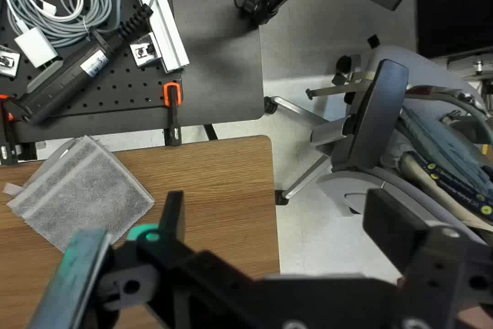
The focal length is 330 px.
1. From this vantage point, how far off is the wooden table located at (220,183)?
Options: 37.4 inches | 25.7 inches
25.7 inches
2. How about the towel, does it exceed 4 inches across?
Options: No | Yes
Yes
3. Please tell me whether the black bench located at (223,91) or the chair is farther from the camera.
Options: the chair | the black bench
the chair
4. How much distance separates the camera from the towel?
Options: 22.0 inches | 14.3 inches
22.0 inches
